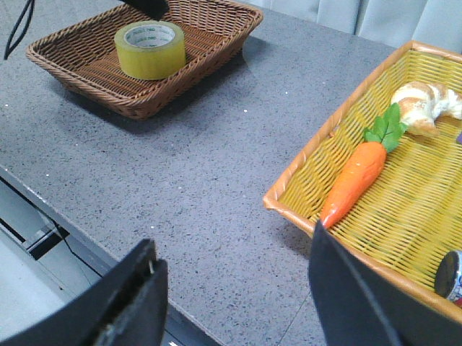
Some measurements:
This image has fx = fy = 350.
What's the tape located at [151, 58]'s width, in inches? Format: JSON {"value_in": 4.2}
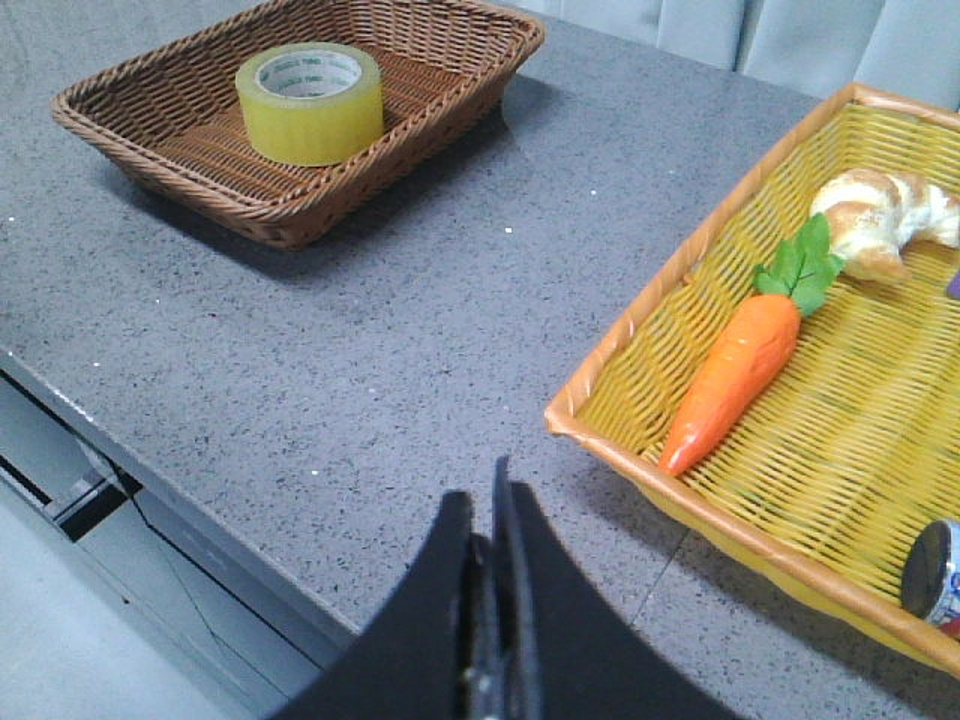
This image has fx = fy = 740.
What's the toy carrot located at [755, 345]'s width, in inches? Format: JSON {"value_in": 1.5}
